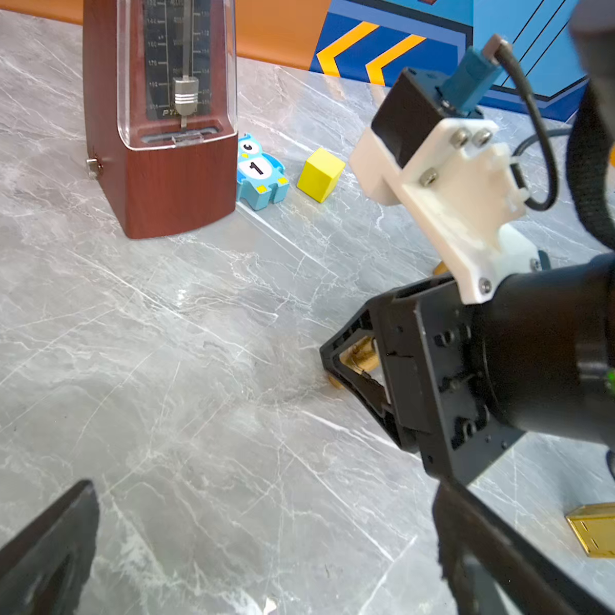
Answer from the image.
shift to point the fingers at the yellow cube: 48 millimetres to the right, then 45 millimetres up
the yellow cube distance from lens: 309 millimetres
